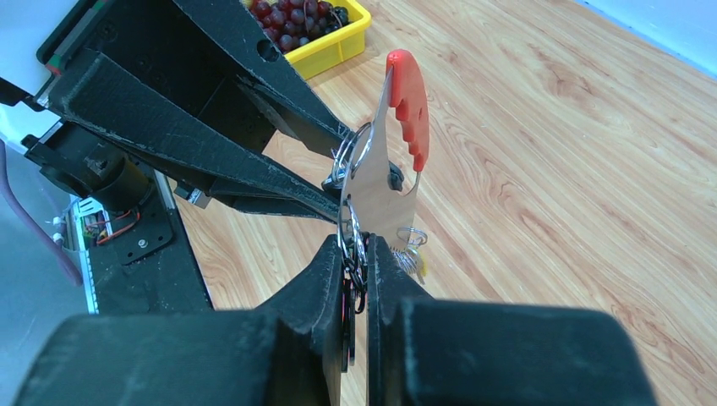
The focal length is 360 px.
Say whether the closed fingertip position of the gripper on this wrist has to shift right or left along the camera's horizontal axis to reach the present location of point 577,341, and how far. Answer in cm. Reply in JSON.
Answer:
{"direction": "right", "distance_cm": 2.5}

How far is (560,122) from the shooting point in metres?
0.48

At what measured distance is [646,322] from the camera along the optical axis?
13.74 inches

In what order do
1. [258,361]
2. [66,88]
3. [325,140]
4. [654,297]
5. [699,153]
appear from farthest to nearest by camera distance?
1. [699,153]
2. [654,297]
3. [325,140]
4. [66,88]
5. [258,361]

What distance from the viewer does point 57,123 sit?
14.32 inches

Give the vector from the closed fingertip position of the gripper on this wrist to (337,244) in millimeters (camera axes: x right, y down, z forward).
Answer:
(0, -2, -20)

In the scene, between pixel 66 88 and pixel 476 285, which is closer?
pixel 66 88

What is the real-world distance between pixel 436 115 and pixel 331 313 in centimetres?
47.7

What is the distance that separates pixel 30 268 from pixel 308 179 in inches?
14.61

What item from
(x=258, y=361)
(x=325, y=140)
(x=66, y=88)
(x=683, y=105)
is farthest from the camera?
(x=683, y=105)

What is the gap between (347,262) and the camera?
11.2 centimetres

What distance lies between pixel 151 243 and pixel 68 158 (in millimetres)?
133

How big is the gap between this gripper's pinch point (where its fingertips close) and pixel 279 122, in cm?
7.1

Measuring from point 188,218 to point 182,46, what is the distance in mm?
379

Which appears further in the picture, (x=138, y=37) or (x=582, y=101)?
(x=582, y=101)

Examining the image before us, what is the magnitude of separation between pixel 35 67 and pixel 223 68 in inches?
2.41

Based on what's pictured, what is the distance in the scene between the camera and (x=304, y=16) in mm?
526

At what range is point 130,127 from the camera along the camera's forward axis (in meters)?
0.12

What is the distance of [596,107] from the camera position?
0.48 m

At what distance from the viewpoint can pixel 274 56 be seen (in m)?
0.14

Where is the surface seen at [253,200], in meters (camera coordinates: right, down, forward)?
(-0.053, 0.000, 0.190)

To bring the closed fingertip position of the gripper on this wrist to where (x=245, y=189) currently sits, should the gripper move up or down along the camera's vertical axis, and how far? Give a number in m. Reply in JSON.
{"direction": "up", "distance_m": 0.023}

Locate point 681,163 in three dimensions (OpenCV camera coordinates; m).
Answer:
(0.390, -0.044, 0.428)

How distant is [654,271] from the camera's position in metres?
0.37

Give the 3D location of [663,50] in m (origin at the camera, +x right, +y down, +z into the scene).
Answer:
(0.449, -0.219, 0.523)

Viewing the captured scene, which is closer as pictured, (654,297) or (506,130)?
(654,297)

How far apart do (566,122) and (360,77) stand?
0.30 m
